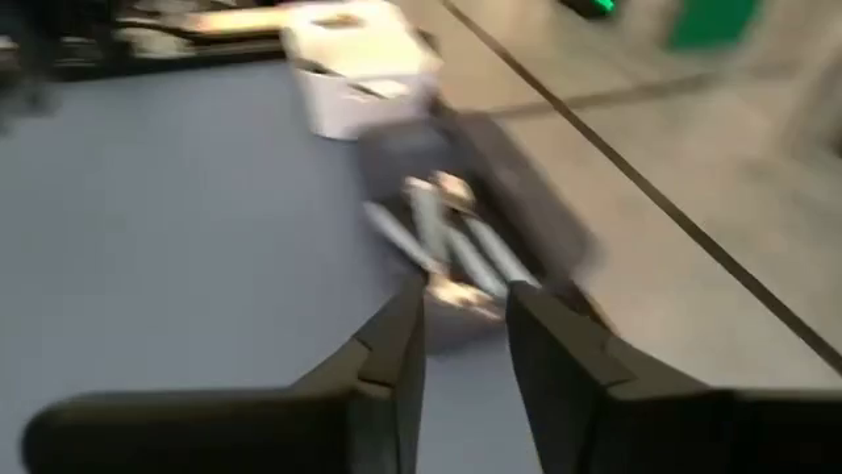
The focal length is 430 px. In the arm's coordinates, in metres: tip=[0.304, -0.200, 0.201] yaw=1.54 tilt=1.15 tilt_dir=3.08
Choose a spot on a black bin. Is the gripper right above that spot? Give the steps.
Black bin: at (534, 184)
Spot straight below the gripper: below the picture
Offset right in the picture ≈ 0.093 m
Offset up in the picture ≈ 0.216 m
Picture right, in the arm's axes = (cos(yaw), sin(yaw)) = (cos(1.54), sin(1.54)) = (0.031, 1.000)
Picture up, in the arm's axes = (-sin(yaw), cos(yaw)) = (-1.000, 0.031)
Move = offset right · picture right + offset up · picture up = 0.093 · (0.031, 1.000) + 0.216 · (-1.000, 0.031) = (-0.213, 0.100) m
New position = tip + move = (0.304, -0.200) + (-0.213, 0.100) = (0.091, -0.100) m
Length of the move = √((-0.213)² + 0.100²) = 0.235 m
Lined up (within 0.02 m)? 0.235 ≥ 0.02, so no
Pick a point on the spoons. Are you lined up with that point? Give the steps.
Spoons: at (471, 262)
Spot straight below the gripper: below the picture
Offset right in the picture ≈ 0.048 m
Offset up in the picture ≈ 0.184 m
Picture right, in the arm's axes = (cos(yaw), sin(yaw)) = (cos(1.54), sin(1.54)) = (0.031, 1.000)
Picture up, in the arm's axes = (-sin(yaw), cos(yaw)) = (-1.000, 0.031)
Move = offset right · picture right + offset up · picture up = 0.048 · (0.031, 1.000) + 0.184 · (-1.000, 0.031) = (-0.183, 0.054) m
New position = tip + move = (0.304, -0.200) + (-0.183, 0.054) = (0.121, -0.146) m
Length of the move = √((-0.183)² + 0.054²) = 0.191 m
Lined up (within 0.02 m)? 0.191 ≥ 0.02, so no
